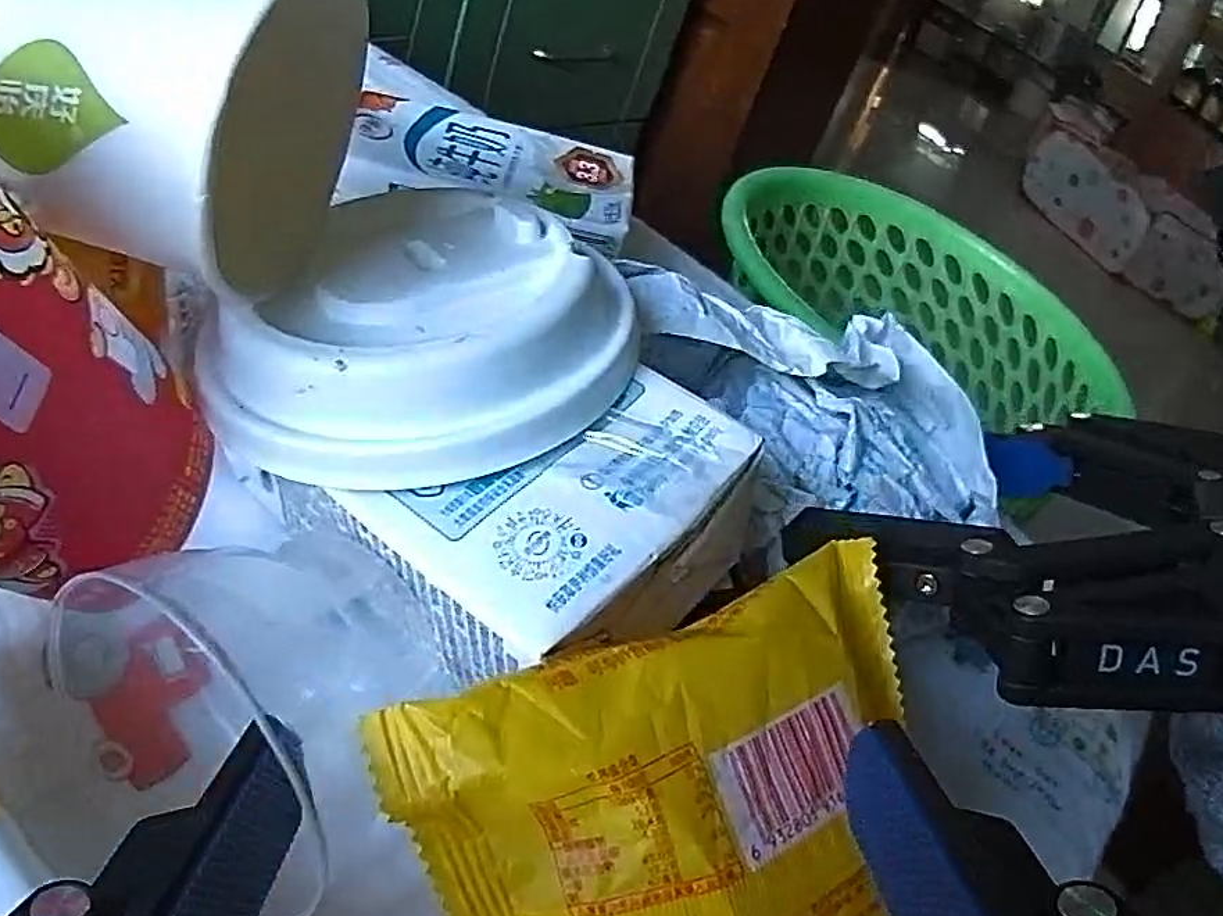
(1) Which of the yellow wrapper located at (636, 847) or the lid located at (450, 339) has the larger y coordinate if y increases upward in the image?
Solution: The lid
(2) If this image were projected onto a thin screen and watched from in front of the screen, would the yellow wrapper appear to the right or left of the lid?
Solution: Right
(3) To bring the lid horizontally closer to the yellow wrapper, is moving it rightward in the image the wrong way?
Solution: No
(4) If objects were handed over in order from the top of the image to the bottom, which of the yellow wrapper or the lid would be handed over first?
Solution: The lid
